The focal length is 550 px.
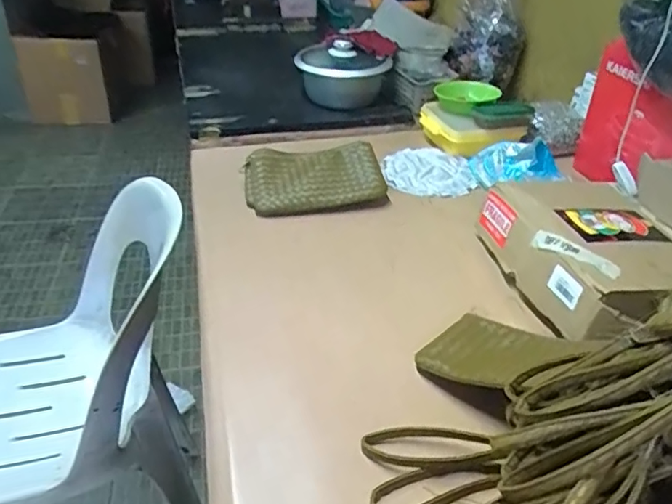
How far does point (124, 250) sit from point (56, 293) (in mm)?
994

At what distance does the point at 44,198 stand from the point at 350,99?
1.734 meters

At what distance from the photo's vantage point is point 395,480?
486mm

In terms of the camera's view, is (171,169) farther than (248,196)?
Yes

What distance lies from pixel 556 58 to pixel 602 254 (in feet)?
2.711

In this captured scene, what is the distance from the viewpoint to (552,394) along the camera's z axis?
43.6cm

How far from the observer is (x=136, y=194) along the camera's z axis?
994 mm

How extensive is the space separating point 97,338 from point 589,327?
949 millimetres

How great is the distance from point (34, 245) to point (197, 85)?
1122 mm

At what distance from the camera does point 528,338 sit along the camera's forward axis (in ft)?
1.960

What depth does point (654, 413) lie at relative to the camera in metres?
0.353

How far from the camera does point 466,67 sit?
1.336m

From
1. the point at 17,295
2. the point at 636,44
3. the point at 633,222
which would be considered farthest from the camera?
the point at 17,295

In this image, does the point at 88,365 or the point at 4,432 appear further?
the point at 88,365

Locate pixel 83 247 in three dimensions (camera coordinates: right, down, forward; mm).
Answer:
(-966, -18, 2118)

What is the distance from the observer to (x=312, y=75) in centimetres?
120.9

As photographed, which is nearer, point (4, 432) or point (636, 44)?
point (636, 44)

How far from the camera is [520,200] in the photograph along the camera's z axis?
0.743m

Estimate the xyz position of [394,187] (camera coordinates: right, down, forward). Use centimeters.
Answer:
(9.9, -11.1, 94.1)

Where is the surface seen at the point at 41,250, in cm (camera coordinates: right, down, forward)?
(-108.2, -0.4, 203.3)

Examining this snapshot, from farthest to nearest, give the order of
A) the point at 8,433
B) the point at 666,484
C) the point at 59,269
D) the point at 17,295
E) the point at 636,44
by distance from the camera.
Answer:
the point at 59,269, the point at 17,295, the point at 8,433, the point at 636,44, the point at 666,484

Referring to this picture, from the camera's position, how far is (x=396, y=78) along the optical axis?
1301mm

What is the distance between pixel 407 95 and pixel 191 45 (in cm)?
62.9
